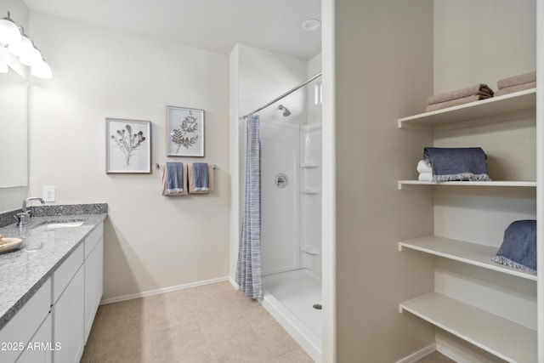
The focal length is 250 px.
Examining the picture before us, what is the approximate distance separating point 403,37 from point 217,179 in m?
2.23

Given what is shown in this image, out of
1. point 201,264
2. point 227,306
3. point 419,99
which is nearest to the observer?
point 419,99

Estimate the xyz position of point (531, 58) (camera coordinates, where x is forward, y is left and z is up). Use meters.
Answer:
(1.37, -1.39, 0.66)

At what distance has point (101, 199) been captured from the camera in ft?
8.21

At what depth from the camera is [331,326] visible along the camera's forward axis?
144 cm

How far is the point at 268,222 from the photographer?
3.03m

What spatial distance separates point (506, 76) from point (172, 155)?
2.76 m

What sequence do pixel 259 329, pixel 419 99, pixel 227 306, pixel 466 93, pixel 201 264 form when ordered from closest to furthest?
pixel 466 93 < pixel 419 99 < pixel 259 329 < pixel 227 306 < pixel 201 264

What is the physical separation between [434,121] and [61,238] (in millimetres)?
2457

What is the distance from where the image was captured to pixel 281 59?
3.07 m

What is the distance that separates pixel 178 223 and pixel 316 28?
2.48 m

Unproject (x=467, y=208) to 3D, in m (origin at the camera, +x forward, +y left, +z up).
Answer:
(1.66, -1.27, -0.18)

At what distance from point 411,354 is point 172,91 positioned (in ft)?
10.3

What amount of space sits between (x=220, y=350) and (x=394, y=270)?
1.35 metres

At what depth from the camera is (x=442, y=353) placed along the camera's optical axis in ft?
5.93

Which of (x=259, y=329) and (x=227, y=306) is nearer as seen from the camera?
(x=259, y=329)

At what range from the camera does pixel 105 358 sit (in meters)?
1.78

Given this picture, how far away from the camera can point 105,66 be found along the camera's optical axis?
2.52 meters

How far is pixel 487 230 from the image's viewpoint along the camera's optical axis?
5.13ft

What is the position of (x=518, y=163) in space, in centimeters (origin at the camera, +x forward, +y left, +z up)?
(144, -139, 10)

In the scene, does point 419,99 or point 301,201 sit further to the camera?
point 301,201

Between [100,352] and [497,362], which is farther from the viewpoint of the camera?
[100,352]

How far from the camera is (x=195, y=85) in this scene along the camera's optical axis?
114 inches
